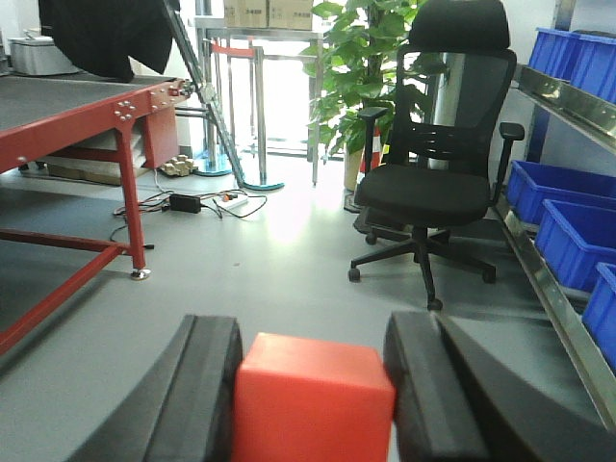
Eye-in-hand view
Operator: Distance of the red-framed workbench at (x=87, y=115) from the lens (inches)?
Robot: 62.9
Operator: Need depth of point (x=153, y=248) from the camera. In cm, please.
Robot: 226.6
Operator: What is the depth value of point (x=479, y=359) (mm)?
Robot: 86
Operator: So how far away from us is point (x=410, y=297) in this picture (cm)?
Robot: 191.9
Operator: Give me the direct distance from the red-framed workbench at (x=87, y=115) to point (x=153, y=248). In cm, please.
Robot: 83.0
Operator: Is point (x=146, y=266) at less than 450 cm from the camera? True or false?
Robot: True.
